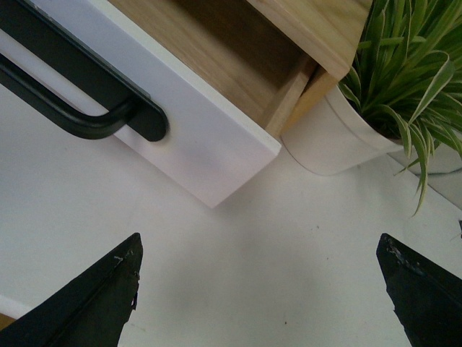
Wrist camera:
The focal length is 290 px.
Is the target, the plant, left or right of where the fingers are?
Right.
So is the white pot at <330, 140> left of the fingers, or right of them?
Right.
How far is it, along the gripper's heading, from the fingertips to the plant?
About 26.8 cm.
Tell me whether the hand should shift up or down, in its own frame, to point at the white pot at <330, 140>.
Down.
